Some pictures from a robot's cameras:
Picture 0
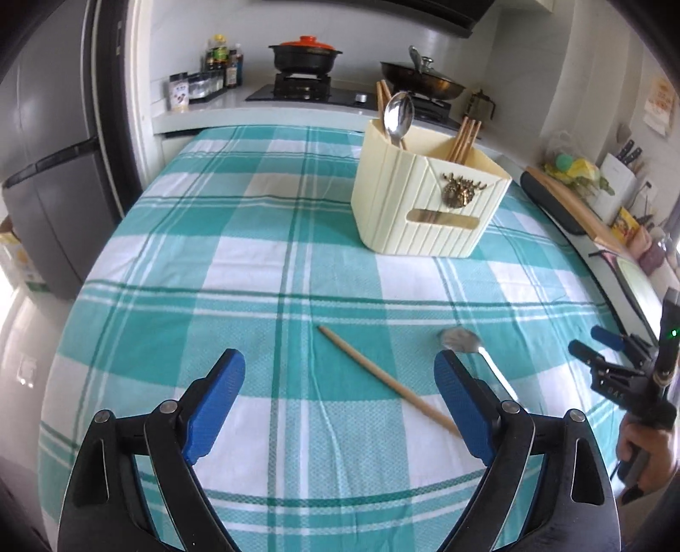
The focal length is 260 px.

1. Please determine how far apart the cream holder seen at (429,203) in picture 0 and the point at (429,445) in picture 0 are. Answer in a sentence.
The distance of the cream holder seen at (429,203) in picture 0 from the point at (429,445) in picture 0 is about 8.8 inches.
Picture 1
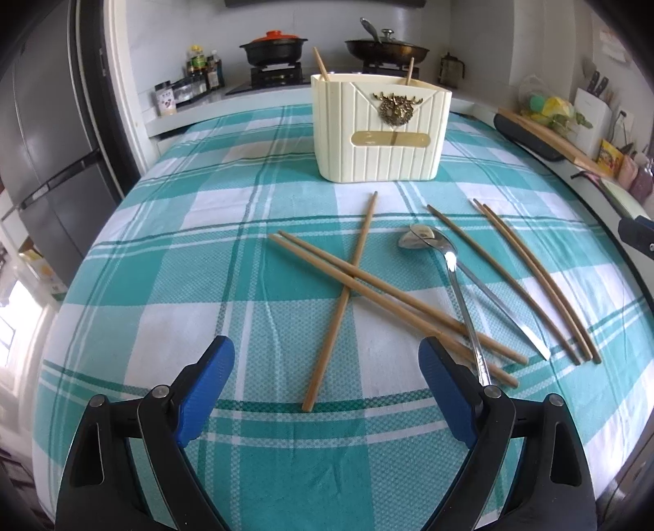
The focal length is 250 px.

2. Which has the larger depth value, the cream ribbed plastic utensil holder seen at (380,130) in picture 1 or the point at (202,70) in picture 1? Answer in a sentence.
Given the cream ribbed plastic utensil holder seen at (380,130) in picture 1 and the point at (202,70) in picture 1, the farther one from the lens is the point at (202,70) in picture 1.
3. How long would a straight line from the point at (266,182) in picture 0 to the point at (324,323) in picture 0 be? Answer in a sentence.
The distance of the point at (266,182) in picture 0 from the point at (324,323) in picture 0 is about 10.2 inches.
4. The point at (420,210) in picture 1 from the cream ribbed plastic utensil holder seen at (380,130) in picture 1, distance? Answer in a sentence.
In the real scene, the point at (420,210) in picture 1 and the cream ribbed plastic utensil holder seen at (380,130) in picture 1 are separated by 3.9 inches, point to point.
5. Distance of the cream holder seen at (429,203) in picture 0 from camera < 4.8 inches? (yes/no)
No
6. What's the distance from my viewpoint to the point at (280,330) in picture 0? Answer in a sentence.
The point at (280,330) in picture 0 appears at a camera distance of 8.5 inches.
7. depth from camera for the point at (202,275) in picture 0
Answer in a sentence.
The distance from the camera to the point at (202,275) in picture 0 is 9.4 inches.
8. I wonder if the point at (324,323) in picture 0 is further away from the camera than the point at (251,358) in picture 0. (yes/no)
Yes
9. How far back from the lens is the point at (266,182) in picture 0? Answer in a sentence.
The point at (266,182) in picture 0 sits 14.8 inches from the camera.
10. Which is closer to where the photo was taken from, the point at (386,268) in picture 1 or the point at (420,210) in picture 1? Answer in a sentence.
Looking at the point at (386,268) in picture 1 and the point at (420,210) in picture 1, what sits nearer the lens is the point at (386,268) in picture 1.
